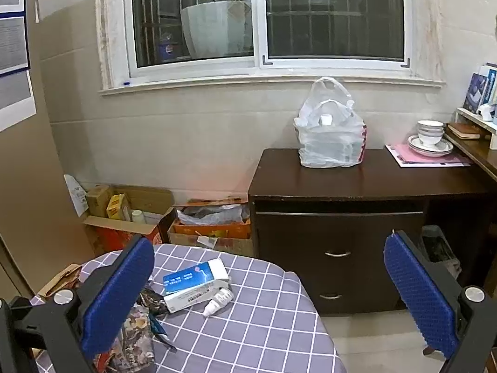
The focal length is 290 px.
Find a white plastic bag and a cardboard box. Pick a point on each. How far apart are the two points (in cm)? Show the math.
White plastic bag: at (331, 133), depth ≈ 98.9 cm
Cardboard box: at (98, 196), depth ≈ 128.8 cm
Difference across the image ≈ 113.7 cm
Depth difference = 128.8 - 98.9 = 29.9 cm
Total distance = sqrt(difference across the image^2 + depth difference^2) = sqrt(113.7^2 + 29.9^2) = 117.6 cm
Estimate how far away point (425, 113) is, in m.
1.13
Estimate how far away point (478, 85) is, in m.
0.98
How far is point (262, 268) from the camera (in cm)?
50.2
